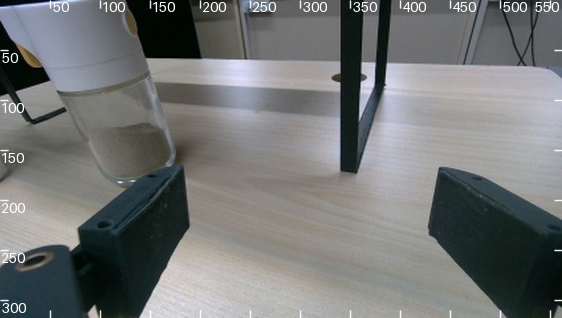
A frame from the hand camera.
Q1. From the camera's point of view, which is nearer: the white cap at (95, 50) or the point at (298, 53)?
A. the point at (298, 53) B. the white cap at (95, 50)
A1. B

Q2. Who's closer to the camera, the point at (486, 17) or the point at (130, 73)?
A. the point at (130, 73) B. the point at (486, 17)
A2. A

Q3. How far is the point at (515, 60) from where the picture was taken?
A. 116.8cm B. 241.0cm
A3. A

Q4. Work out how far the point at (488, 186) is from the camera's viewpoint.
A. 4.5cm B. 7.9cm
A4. B

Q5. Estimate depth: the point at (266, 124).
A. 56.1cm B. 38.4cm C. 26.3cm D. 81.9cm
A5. B

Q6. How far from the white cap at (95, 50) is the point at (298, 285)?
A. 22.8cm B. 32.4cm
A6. A

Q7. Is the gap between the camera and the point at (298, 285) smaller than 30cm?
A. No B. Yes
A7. B

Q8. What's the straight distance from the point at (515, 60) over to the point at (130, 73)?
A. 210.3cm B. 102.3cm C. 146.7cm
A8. C

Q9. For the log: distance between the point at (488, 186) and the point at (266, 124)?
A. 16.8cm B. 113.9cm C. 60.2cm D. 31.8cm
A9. D

